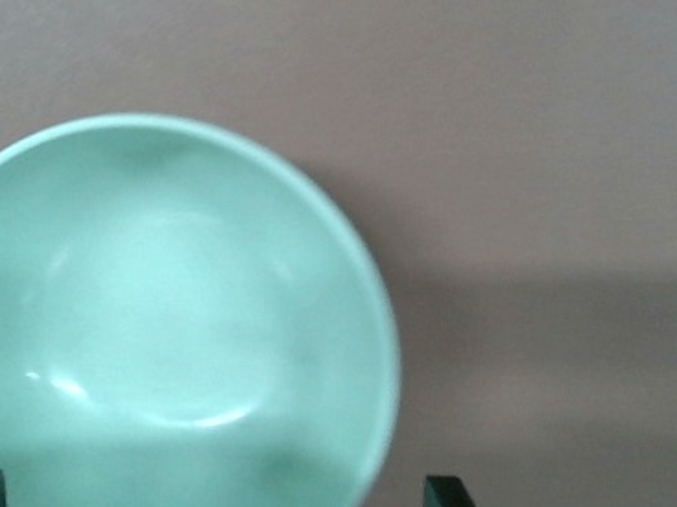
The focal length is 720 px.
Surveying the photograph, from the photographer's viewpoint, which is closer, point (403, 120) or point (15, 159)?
point (15, 159)

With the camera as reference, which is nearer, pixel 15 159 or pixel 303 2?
pixel 15 159

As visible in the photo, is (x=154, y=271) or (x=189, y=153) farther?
(x=154, y=271)

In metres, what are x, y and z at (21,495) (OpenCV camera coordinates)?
(-0.093, 0.071, 0.204)

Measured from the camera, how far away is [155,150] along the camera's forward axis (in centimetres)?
19.9

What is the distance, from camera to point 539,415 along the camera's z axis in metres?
0.245

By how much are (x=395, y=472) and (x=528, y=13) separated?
0.512ft

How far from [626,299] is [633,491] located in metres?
0.065

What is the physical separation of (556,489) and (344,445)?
3.50 inches

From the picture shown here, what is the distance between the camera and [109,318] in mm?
233

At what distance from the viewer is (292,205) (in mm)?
198

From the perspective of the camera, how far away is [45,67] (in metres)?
0.226

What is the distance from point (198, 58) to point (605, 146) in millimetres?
132

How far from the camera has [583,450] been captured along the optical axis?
0.810 feet

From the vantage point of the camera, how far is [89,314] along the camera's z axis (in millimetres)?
231

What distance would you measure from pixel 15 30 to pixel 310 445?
164 millimetres

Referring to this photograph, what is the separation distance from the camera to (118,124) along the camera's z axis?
0.585 ft

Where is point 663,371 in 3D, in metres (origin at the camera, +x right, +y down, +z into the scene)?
(0.105, 0.038, 0.243)

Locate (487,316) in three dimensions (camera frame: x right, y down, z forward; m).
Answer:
(0.048, 0.020, 0.240)

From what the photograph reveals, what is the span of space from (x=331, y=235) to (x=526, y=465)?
0.116 meters

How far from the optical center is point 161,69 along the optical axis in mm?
227
